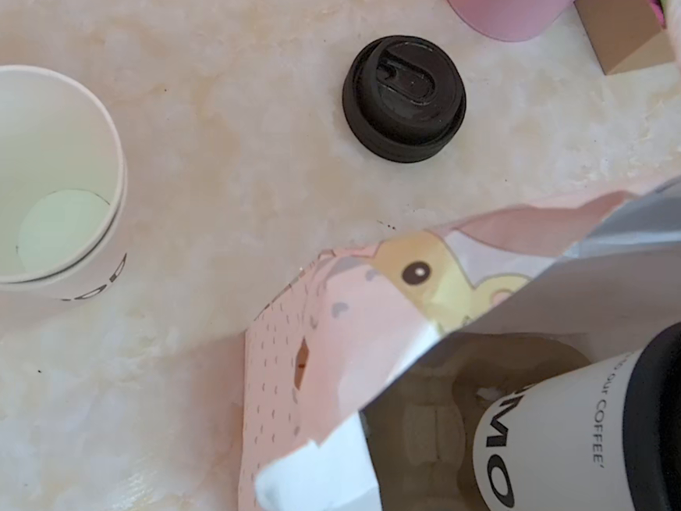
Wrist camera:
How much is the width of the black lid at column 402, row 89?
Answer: Approximately 3 in.
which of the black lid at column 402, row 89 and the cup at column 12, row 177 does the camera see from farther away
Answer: The farther one is the black lid.
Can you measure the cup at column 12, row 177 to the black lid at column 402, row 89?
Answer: My estimate is 10 in.
